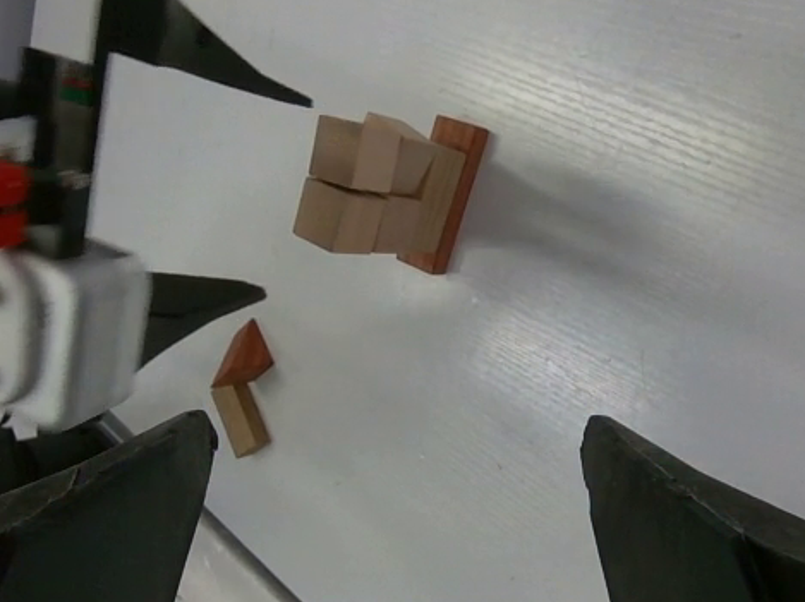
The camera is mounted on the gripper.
Input: If the box drawn around the tower at <390, 192> is expanded until it covers the loose reddish wedge at <246, 357> too, which vertical edge of the box stays where it was, the left or right one?
Output: Right.
Input: After turning the image a quarter turn clockwise, would the loose reddish wedge at <246, 357> sit below or above the tower at <390, 192>?
Output: Above.
